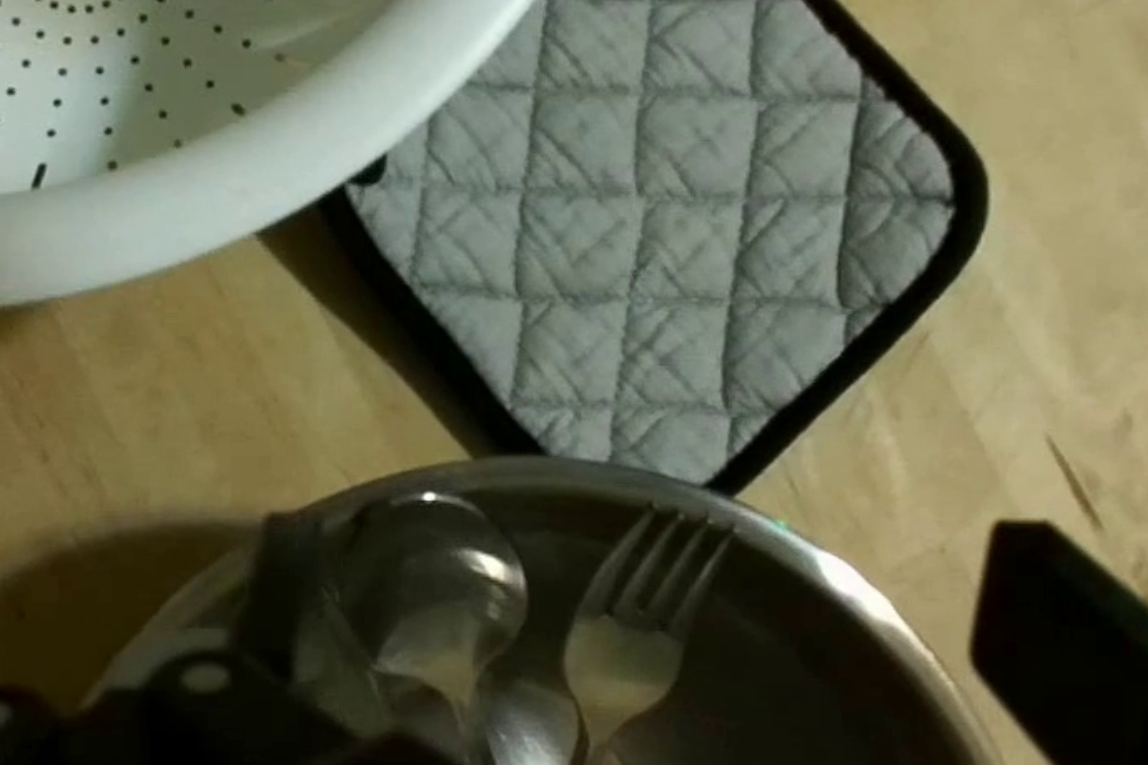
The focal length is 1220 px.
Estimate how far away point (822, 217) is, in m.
0.359
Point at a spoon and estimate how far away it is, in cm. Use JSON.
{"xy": [430, 567], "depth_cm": 24.3}
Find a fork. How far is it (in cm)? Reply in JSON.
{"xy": [644, 597], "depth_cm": 26.7}
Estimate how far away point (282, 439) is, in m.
0.360
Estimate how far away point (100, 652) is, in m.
0.351
